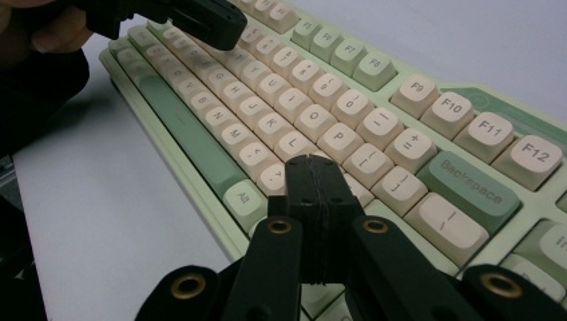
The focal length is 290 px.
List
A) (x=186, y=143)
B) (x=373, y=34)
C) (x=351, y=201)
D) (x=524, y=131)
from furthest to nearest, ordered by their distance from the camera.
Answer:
1. (x=373, y=34)
2. (x=186, y=143)
3. (x=524, y=131)
4. (x=351, y=201)

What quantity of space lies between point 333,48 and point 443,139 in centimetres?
8.4

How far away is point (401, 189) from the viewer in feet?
0.410

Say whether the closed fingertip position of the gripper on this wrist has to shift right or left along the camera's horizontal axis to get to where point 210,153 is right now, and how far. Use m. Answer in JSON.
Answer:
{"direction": "left", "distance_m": 0.048}

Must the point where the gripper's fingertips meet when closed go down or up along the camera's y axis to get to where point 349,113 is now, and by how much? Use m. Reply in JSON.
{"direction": "up", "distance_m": 0.031}

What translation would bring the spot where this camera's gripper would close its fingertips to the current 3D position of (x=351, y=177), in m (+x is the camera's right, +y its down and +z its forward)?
(0.023, 0.001, 0.024)

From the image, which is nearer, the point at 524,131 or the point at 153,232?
the point at 524,131

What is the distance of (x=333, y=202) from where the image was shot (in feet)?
0.235

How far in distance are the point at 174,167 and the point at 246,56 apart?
0.284ft

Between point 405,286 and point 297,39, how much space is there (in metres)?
0.177

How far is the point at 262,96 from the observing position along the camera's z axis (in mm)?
177

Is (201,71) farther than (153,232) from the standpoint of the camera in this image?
Yes

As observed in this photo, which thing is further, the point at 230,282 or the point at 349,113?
the point at 349,113

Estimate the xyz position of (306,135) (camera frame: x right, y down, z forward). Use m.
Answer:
(0.013, -0.013, 0.156)

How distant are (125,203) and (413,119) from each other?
17.6 cm

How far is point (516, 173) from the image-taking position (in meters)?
0.120

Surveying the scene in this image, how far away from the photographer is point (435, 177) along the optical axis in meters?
0.123

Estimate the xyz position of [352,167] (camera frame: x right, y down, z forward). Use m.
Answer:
(0.033, 0.004, 0.137)

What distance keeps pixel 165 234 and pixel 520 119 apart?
19.2cm

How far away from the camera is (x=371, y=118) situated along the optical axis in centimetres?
14.4

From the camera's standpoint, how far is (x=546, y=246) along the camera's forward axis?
10.2 centimetres

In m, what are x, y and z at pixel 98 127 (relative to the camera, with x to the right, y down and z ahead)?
(-0.146, -0.026, 0.228)

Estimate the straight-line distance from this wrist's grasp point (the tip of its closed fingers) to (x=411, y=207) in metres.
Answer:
0.049

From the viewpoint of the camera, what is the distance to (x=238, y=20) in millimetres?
170

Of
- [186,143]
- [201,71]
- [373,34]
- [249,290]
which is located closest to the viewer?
[249,290]

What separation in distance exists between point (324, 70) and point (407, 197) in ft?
0.302

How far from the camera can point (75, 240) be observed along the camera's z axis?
175mm
